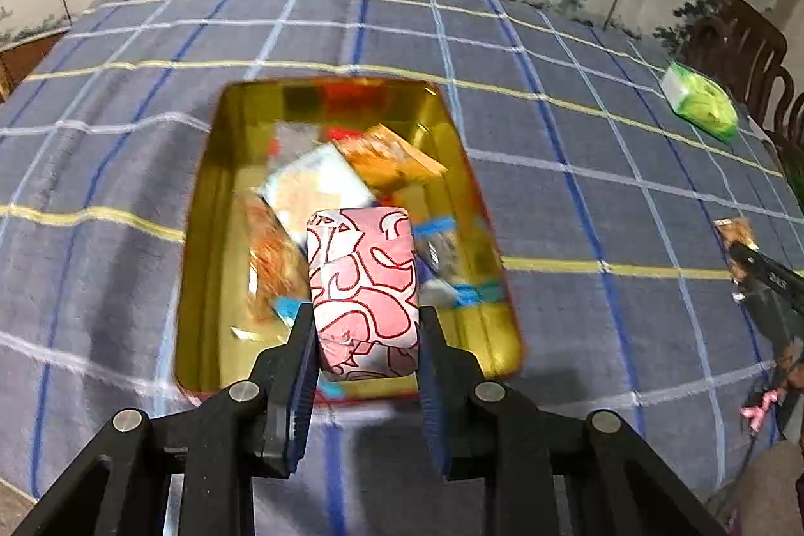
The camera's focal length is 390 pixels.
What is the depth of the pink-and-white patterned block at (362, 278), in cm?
11.5
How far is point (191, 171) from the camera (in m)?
0.29
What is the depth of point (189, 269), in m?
0.20
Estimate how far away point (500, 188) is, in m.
0.31
